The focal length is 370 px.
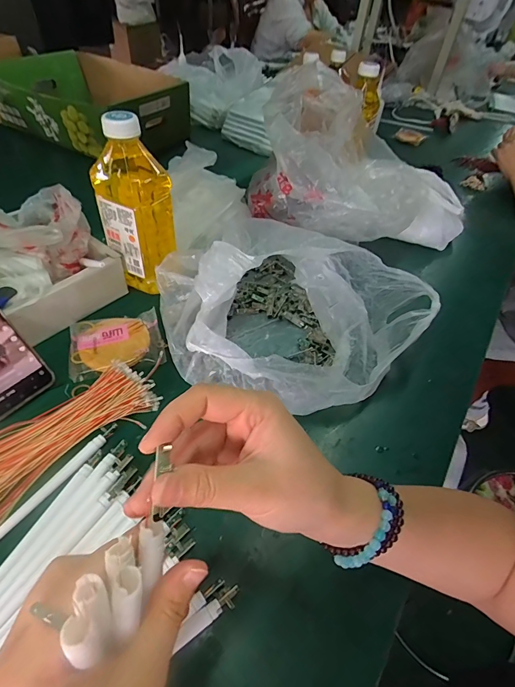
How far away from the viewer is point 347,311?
0.489 m

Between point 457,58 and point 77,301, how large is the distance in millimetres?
1541

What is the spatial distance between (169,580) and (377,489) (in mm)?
129

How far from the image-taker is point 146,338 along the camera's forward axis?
0.476 meters

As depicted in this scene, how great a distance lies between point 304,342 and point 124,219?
27.8 centimetres

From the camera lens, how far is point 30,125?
90.2cm

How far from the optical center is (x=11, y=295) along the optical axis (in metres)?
0.422

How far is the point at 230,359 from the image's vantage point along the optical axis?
0.413 metres

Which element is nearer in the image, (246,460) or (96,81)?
(246,460)

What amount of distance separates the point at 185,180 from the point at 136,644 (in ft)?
2.151

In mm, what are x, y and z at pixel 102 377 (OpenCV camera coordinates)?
(-174, 39, 421)

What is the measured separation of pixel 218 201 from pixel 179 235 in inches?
3.67

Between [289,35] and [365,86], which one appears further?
[289,35]

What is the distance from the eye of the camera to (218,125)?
1041 millimetres

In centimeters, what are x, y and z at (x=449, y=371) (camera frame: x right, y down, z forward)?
(25.3, 3.7, 49.3)

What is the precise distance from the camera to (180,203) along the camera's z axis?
61.7 cm

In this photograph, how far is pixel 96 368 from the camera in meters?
0.447

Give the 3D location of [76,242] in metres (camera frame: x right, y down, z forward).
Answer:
(-0.247, -0.138, 0.512)

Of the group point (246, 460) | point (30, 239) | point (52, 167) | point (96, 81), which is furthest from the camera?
point (96, 81)

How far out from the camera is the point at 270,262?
620 mm

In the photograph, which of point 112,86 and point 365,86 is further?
point 112,86

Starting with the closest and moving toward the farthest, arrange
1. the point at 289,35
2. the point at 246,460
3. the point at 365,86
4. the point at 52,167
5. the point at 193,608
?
the point at 246,460, the point at 193,608, the point at 365,86, the point at 52,167, the point at 289,35

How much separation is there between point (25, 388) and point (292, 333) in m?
0.327
